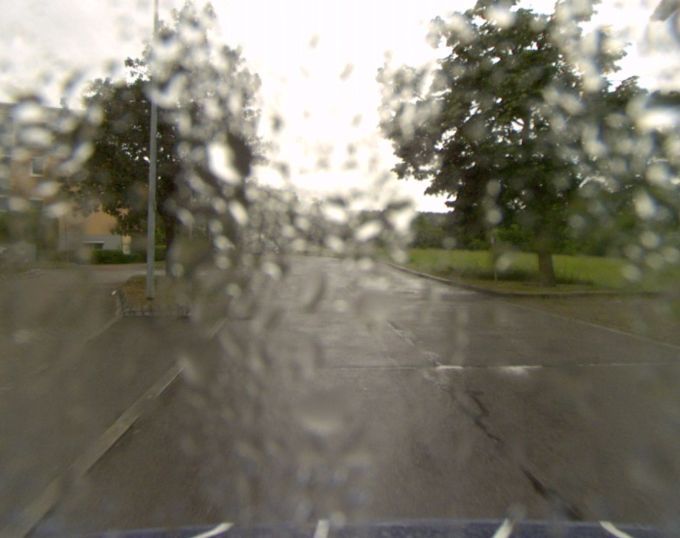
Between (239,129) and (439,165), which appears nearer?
(239,129)

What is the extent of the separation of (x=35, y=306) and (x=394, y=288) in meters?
9.95

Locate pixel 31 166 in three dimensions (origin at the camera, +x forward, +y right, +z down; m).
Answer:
(35.31, -20.33, -6.76)

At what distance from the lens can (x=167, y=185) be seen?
47.2 feet

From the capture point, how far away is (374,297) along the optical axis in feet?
48.9

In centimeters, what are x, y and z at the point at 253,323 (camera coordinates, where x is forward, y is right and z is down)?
(1121, -176, 110)

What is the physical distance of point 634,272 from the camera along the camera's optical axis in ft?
119

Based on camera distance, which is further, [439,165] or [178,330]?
[439,165]

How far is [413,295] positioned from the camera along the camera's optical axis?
15.3 metres

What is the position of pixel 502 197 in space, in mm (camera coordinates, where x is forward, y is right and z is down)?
(18474, 5432, -2416)

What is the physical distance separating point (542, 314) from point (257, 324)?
5996 millimetres

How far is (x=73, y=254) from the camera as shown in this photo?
3215 cm

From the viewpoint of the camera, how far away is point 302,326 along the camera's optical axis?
1060cm

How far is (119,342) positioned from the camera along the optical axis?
8883 millimetres

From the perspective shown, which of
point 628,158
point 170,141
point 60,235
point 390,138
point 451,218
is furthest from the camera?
point 60,235

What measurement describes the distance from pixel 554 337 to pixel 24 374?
776cm

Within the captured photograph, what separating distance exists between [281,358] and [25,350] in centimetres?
386

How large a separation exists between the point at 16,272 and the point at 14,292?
150 inches

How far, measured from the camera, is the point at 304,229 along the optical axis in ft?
250

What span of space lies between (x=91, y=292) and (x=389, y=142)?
10751mm

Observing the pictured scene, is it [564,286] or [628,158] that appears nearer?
[628,158]

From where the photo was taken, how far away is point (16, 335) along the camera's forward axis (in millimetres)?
9199

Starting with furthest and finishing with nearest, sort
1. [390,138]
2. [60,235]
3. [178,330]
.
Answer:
[60,235] → [390,138] → [178,330]
